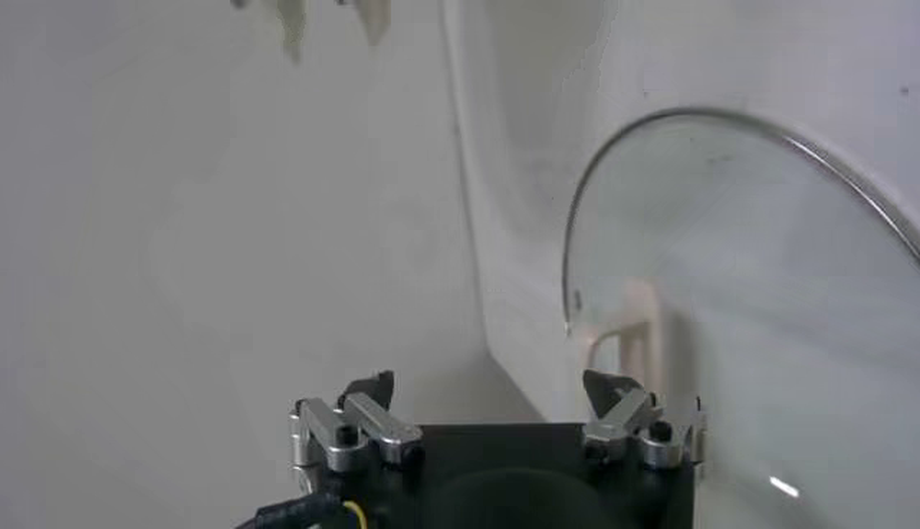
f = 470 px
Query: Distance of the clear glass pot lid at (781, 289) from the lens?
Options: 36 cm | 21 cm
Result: 21 cm
